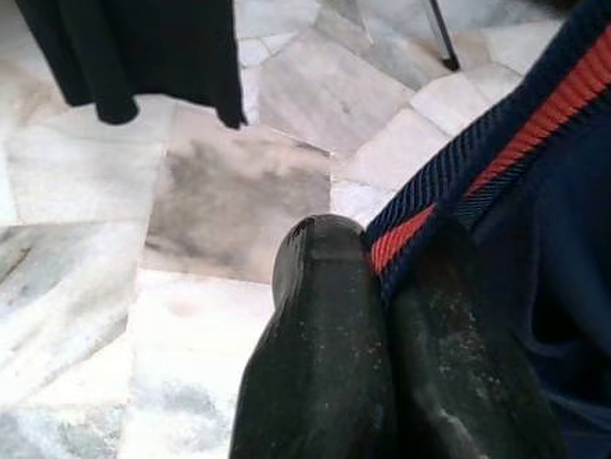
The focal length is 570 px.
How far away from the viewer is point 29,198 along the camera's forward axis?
3.326 feet

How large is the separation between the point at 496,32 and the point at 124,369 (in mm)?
1023

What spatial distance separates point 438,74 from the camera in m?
1.145

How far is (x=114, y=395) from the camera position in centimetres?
80.8

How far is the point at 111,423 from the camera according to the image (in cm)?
78.7

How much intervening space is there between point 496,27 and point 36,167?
1.014m

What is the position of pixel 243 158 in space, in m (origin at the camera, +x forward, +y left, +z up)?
(1.039, 0.116, 0.133)

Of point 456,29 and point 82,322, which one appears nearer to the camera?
point 82,322

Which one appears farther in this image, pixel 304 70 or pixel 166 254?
pixel 304 70

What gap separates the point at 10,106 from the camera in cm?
115.5

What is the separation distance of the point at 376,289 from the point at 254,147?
100.4 centimetres

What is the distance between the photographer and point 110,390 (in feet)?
2.664

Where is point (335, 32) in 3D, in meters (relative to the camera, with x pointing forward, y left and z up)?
(1.237, -0.069, 0.447)

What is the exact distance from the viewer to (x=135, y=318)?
872 millimetres

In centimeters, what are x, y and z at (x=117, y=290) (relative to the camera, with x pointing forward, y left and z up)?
(90.1, 29.9, -9.6)

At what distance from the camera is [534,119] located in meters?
0.062

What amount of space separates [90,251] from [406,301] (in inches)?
37.52

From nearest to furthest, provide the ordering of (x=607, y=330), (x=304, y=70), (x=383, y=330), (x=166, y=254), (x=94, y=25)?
(x=383, y=330), (x=607, y=330), (x=94, y=25), (x=166, y=254), (x=304, y=70)

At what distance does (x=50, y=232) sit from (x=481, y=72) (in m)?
0.891

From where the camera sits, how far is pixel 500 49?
3.877 ft

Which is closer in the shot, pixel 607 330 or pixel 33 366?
pixel 607 330

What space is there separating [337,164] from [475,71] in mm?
390

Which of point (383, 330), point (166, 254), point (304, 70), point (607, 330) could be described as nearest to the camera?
point (383, 330)
